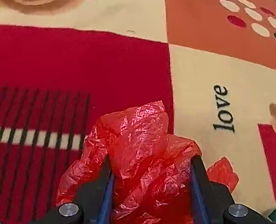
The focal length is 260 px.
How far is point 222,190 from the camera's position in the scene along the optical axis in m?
0.092

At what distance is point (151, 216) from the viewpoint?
0.347 ft

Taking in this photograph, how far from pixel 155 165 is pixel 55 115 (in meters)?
0.116

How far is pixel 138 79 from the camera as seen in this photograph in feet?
0.786

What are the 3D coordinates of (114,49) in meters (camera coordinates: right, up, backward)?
(-0.025, 0.063, -0.254)

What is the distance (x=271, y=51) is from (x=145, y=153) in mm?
320

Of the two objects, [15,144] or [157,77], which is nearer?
[15,144]

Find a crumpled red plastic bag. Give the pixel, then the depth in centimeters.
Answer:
[150, 183], 10.5 centimeters

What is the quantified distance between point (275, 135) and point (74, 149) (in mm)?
206

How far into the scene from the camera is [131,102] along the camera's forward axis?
0.224 meters

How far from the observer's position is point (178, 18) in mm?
314

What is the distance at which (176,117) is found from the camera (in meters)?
0.228

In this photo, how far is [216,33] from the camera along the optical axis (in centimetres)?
31.9

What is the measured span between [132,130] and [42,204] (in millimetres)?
92

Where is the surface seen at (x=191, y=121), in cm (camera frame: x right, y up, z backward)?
(4.9, -0.9, -23.0)

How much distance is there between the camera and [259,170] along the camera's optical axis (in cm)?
22.0

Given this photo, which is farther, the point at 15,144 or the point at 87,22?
the point at 87,22

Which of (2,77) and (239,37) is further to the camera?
(239,37)
